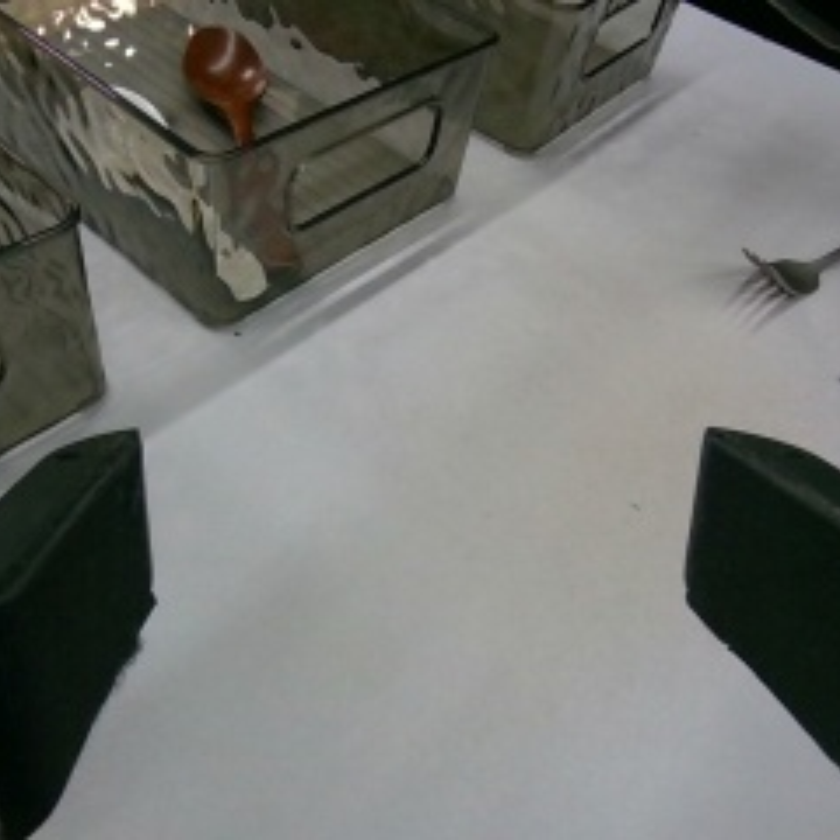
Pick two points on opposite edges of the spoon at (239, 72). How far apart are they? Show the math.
True span ~ 3.3 cm
Endpoints: (207, 100), (258, 57)
Span in pixels = sqrt((258 - 207)**2 + (100 - 57)**2) = 67 px
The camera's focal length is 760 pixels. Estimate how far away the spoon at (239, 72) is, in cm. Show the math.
Depth = focal length * true span / span in pixels = 760 * 3.3 / 67 = 37.4 cm
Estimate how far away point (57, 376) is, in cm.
24.2
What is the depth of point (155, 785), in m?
0.193
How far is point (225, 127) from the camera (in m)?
0.374
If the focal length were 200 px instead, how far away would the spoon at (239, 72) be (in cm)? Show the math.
Depth = focal length * true span / span in pixels = 200 * 3.3 / 67 = 9.9 cm
